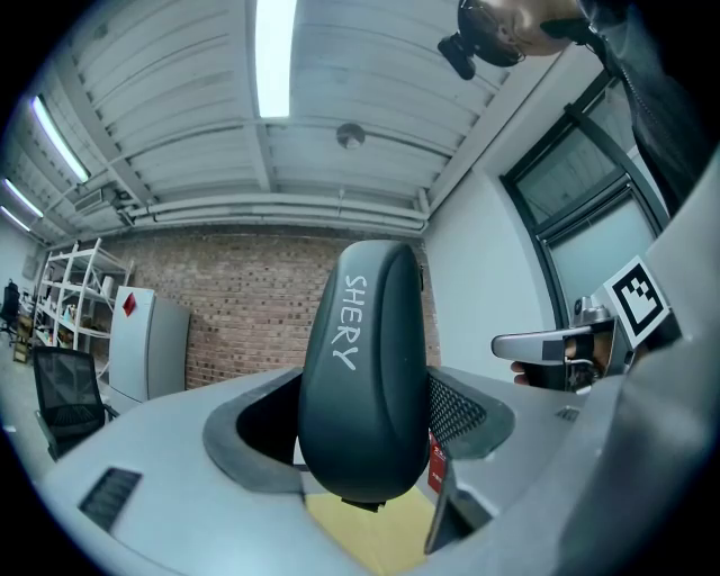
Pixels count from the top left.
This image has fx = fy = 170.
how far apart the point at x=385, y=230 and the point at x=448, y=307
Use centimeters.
Looks like 115.3 cm.
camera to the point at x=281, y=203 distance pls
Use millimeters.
About 1501 mm from the camera.
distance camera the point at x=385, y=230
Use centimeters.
Maybe 199.6 cm.
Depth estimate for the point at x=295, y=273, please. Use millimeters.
About 1656 mm.
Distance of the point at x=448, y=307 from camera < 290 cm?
yes
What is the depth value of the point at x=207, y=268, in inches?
56.2 in.
